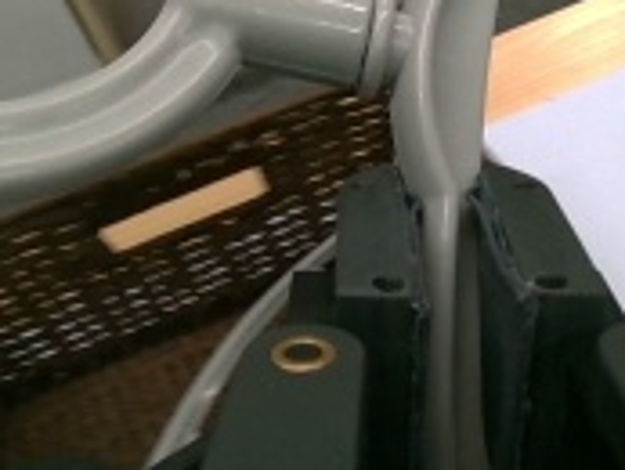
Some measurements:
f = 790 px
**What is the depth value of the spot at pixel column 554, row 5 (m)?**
About 1.48 m

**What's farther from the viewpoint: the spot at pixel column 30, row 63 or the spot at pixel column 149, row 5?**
The spot at pixel column 149, row 5

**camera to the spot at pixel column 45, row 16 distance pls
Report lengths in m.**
About 1.39 m

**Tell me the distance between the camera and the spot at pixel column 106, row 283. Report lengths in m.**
About 0.40 m

